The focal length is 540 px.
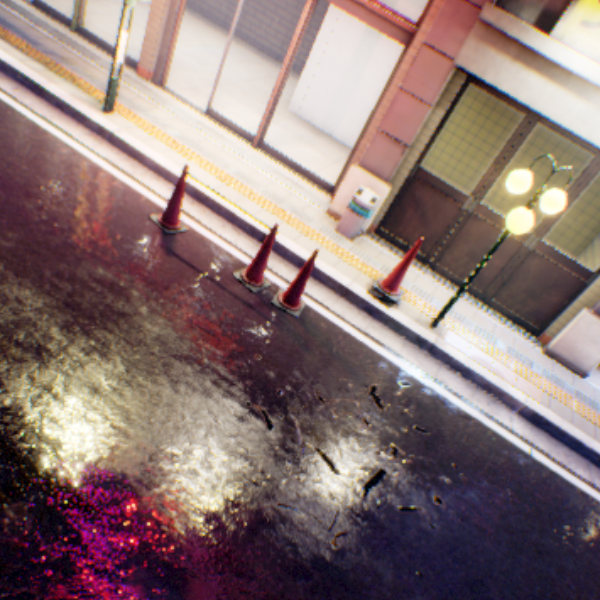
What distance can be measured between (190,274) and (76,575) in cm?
390

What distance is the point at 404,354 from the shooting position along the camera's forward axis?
23.7ft

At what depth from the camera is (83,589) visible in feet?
10.7

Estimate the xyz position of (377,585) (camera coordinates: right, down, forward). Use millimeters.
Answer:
(640, 2387, 4270)

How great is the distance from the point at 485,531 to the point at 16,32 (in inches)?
408

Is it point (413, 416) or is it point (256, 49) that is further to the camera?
point (256, 49)

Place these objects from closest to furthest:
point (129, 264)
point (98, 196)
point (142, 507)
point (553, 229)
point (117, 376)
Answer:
point (142, 507) → point (117, 376) → point (129, 264) → point (98, 196) → point (553, 229)

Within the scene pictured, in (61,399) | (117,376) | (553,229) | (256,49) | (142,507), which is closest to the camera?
(142,507)

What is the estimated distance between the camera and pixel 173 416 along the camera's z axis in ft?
15.5

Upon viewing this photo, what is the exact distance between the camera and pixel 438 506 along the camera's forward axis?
17.4 feet

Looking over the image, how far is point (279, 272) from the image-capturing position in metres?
7.48

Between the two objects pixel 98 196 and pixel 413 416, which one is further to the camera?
pixel 98 196

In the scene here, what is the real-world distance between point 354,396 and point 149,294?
2.56 metres

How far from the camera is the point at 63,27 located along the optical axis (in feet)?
34.8

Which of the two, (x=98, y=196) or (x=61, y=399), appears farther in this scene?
(x=98, y=196)

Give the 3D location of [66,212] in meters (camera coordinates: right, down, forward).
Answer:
(-2.82, -1.02, 6.49)

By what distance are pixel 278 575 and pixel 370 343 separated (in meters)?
3.66

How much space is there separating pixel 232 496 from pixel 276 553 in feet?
1.95

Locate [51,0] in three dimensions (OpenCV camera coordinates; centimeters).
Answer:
(-507, -592, 1150)

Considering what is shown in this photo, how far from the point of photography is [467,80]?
312 inches

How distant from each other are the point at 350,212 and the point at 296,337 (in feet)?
9.16

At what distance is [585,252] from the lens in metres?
10.5

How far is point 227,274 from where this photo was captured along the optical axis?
6.92 meters
